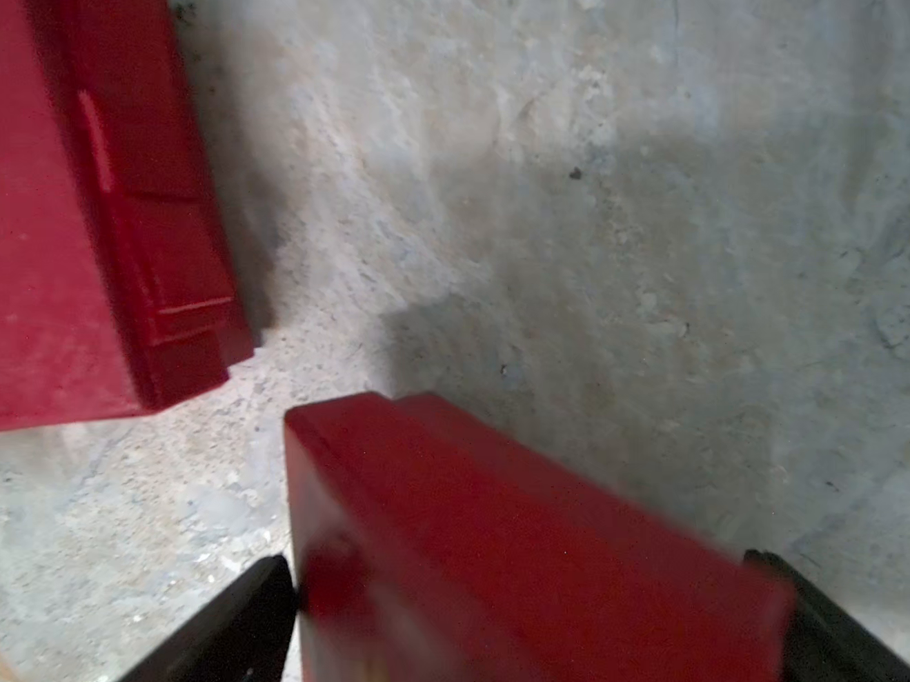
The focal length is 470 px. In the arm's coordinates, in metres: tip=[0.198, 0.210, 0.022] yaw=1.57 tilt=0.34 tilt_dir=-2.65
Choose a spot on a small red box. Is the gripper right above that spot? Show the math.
Small red box: pixel (38, 298)
Where the gripper would land: (523, 527)
Error right in the image ≈ -0.084 m
Error up in the image ≈ 0.054 m
Image right, in the arm's axes = (cos(yaw), sin(yaw)) = (cos(1.57), sin(1.57)) = (0.001, 1.000)
Image up, in the arm's axes = (-sin(yaw), cos(yaw)) = (-1.000, 0.001)
Move = error right × image right + error up × image up = -0.084 × (0.001, 1.000) + 0.054 × (-1.000, 0.001) = (-0.054, -0.084) m
Target = tip + move = (0.198, 0.210) + (-0.054, -0.084) = (0.144, 0.126) m
Distance to move = √((-0.054)² + (-0.084)²) = 0.100 m
Lined up (within 0.02 m)? 0.100 ≥ 0.02, so no
